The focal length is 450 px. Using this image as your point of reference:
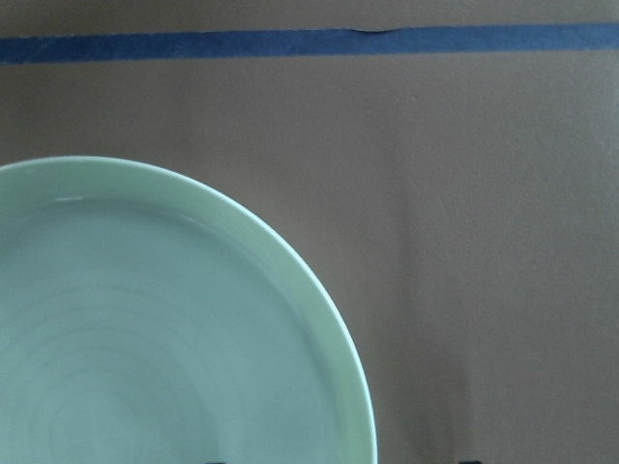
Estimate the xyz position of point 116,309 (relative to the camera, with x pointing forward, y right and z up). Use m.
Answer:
(0.154, -0.066, -0.026)

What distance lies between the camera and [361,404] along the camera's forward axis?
0.141 m

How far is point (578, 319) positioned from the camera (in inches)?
6.17

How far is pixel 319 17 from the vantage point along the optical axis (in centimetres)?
16.3

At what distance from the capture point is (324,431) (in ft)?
0.485

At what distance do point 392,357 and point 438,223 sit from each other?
0.163 ft

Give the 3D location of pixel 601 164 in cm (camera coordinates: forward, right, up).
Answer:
(15.9, 10.4, 2.5)

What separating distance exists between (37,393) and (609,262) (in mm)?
204

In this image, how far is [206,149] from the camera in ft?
0.531

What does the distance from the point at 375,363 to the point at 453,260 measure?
45 mm

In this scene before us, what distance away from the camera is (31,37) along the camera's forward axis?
165mm

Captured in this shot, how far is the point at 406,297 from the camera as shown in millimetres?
158

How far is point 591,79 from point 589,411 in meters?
0.117

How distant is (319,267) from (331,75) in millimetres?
69

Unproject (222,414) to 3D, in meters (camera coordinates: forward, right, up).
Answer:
(0.152, -0.029, -0.061)

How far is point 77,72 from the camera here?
0.538 ft

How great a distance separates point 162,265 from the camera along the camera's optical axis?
0.506ft

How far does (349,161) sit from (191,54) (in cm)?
7.0
